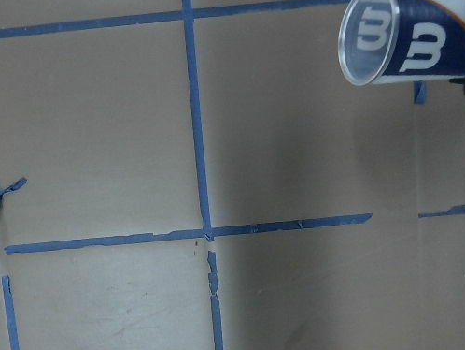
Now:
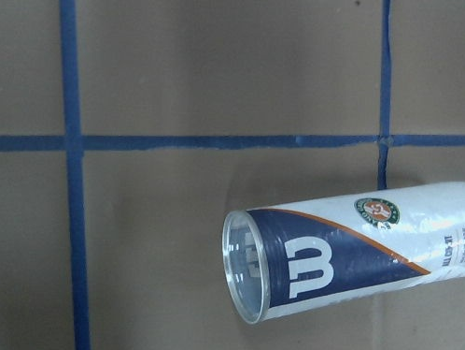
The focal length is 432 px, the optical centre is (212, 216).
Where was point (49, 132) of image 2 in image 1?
[173, 9]
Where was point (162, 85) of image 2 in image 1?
out of view
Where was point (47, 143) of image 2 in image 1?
[172, 16]
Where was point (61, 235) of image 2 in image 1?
[182, 73]
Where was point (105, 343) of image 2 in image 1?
[212, 144]
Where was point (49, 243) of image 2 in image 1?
[175, 79]
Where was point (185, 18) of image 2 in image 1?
out of view
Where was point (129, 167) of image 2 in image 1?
[222, 27]
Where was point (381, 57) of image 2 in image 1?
out of view
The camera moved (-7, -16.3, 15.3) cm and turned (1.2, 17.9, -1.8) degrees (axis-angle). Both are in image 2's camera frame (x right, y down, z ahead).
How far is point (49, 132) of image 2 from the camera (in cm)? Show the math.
Same point in image 1: (173, 9)
Lens distortion: small
Without the rotation = (173, 9) rotated by (-1.2, -17.9, 1.8) degrees = (36, 1)
Disparity in y = 1 - 132 = -131 px
Pixels from centre = 1 - 216 = -215 px
Depth = (focal length · move down - pixels from centre · move ahead) / disparity = (432 · (-16.3) - (-215) · 15.3) / (-131) = (-7041.6 - (-3289.5)) / (-131) = -3752.1 / (-131) = 28.6 cm
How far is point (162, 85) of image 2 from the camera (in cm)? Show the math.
Same point in image 1: out of view, so can't triangulate
Depth ≈ 30.2 cm
